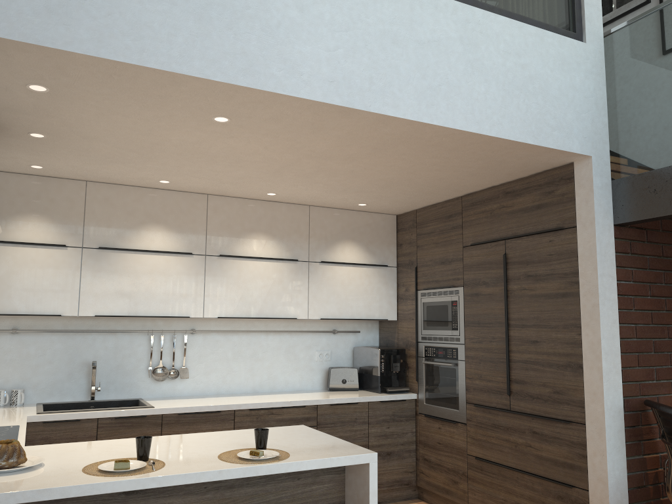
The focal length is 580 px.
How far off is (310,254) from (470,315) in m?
1.39

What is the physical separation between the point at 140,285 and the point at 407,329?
2218mm

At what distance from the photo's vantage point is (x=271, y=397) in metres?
4.50

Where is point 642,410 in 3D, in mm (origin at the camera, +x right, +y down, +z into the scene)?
(1789, 924, 3394)

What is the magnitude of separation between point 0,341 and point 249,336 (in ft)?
5.88

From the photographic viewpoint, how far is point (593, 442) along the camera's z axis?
328 centimetres

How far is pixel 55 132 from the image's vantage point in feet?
10.1

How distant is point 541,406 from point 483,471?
747mm

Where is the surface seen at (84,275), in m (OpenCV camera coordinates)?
(-1.73, 0.17, 4.01)

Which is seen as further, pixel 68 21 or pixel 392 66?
pixel 392 66

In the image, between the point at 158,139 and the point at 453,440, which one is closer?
the point at 158,139

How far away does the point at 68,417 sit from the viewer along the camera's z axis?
11.9ft

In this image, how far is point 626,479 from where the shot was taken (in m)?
3.25

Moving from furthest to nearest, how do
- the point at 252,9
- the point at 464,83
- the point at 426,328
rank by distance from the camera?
the point at 426,328, the point at 464,83, the point at 252,9

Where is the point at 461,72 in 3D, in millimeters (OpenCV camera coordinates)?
(653, -932, 3022)

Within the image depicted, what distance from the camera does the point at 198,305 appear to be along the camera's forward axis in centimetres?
434

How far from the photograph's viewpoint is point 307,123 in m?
2.90

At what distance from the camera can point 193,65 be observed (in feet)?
7.75

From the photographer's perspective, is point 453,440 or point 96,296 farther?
point 453,440

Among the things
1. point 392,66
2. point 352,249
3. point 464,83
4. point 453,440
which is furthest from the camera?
point 352,249

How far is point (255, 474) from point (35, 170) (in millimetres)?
2673

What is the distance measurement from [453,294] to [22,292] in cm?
304

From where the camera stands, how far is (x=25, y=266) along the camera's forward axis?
12.6 feet
